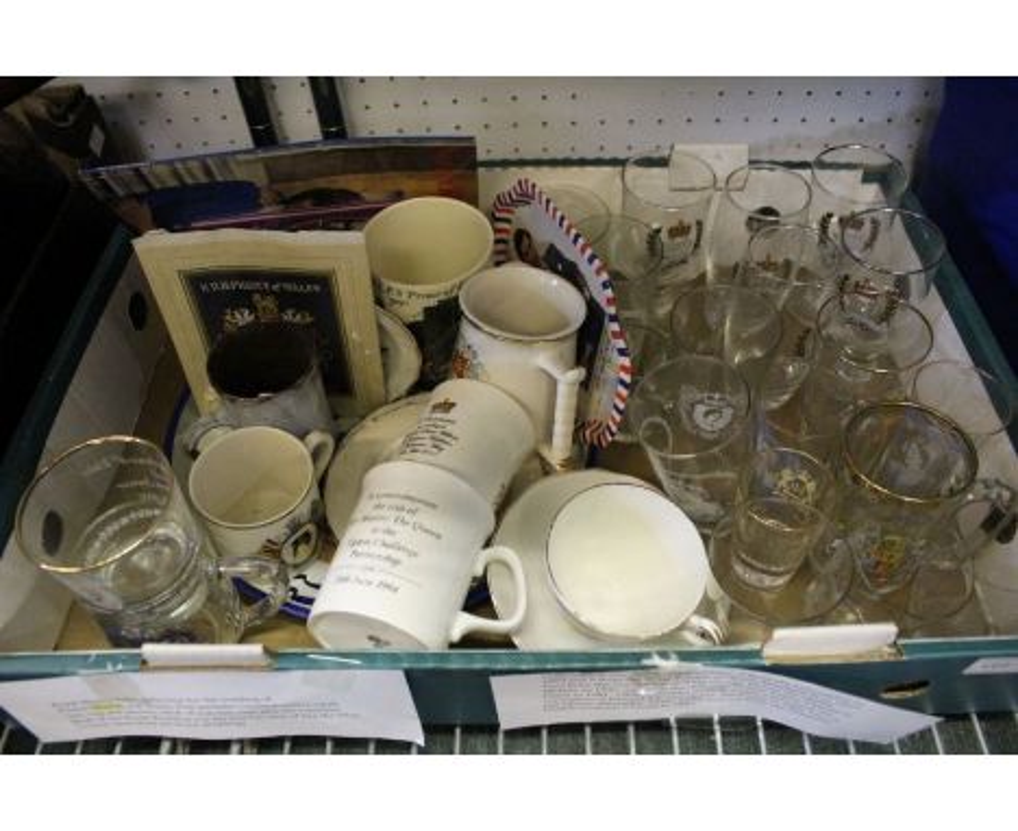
### how wide the white commemorative mug at pixel x=412, y=564 is?
About 0.100 m.

### In this picture, how far from the camera is the mug handle at pixel x=562, y=407?
About 0.684 m.

